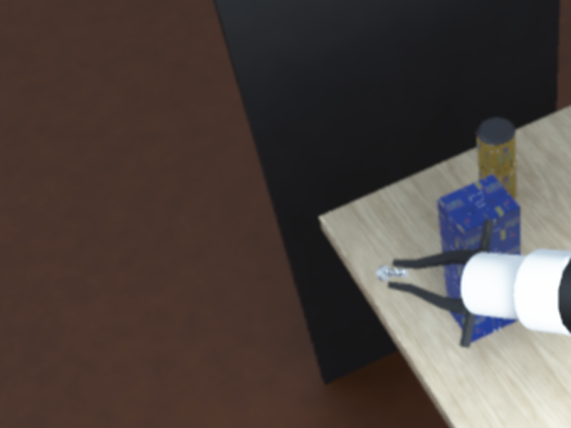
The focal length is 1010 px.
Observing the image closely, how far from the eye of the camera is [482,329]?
128.0 centimetres

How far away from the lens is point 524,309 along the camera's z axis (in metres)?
0.830

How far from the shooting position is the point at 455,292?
49.59 inches

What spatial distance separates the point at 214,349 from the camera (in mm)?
2362

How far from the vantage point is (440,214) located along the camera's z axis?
1183 mm
